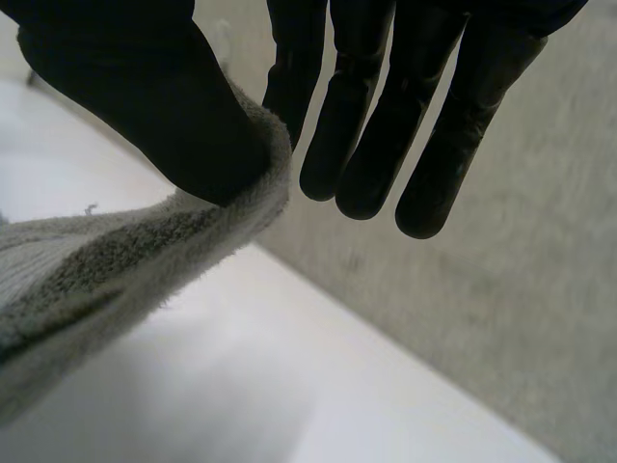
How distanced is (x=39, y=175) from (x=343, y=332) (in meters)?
0.47

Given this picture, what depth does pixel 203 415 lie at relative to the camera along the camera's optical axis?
0.921 feet

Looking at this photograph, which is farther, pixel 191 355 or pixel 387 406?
pixel 387 406

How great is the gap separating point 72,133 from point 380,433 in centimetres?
70.2

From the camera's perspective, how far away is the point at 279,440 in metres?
0.30

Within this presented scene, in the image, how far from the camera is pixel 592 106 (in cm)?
52.4

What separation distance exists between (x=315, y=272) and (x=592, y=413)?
46.3 centimetres

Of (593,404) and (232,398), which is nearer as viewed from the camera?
(232,398)

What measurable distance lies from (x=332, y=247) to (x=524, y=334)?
32.5cm

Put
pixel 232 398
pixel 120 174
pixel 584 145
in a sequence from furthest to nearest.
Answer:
pixel 120 174 > pixel 584 145 > pixel 232 398

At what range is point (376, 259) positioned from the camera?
628 mm

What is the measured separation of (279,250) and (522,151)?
414 millimetres

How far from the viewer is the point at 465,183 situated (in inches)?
22.82

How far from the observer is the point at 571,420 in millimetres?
565

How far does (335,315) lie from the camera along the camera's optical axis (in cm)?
59.6

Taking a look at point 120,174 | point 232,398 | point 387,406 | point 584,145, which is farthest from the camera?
point 120,174

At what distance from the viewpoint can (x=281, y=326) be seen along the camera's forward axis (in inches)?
18.42

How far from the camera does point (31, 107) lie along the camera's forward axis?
69.3 cm

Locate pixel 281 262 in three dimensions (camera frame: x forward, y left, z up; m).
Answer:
(0.670, 0.042, -0.061)

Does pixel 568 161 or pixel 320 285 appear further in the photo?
pixel 320 285

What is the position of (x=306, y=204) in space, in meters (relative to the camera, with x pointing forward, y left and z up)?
(0.655, -0.002, 0.042)

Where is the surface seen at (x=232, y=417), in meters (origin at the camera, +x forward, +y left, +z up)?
(0.293, 0.056, -0.147)

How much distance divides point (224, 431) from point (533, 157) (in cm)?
54.0
